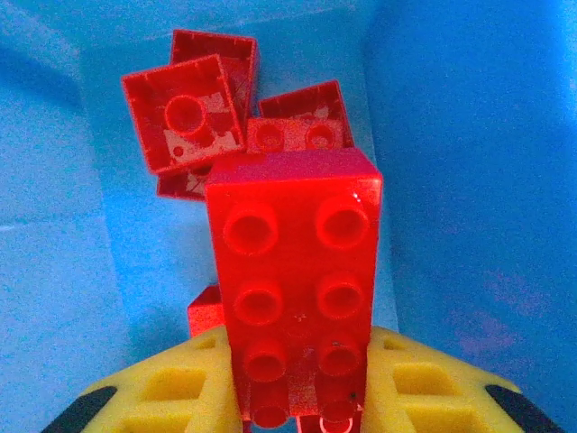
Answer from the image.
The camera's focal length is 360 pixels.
Looking at the red lego at (293, 216), how wide is it? Tell me briefly.
The red lego at (293, 216) is approximately 31 millimeters in width.
What distance is there between the small red rectangular plastic brick at (205, 310) and the red lego at (293, 216)? Use a full sentence.
A straight line from the small red rectangular plastic brick at (205, 310) to the red lego at (293, 216) would be 80 millimeters long.
How long is the red lego at (293, 216) physically? Use a full sentence.
From one end to the other, the red lego at (293, 216) is roughly 62 millimeters.
